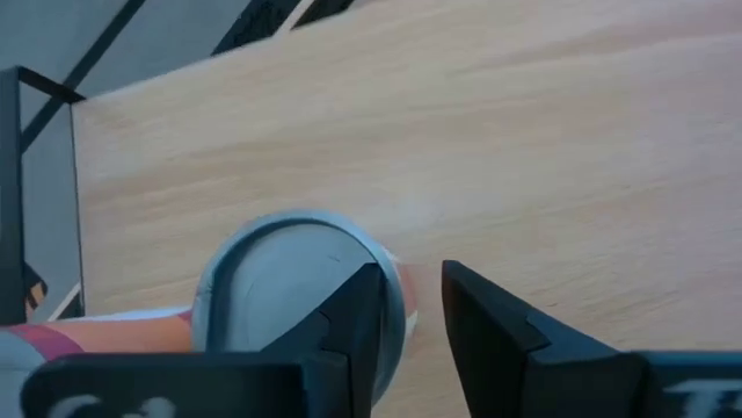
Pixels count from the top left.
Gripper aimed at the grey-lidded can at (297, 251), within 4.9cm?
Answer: yes
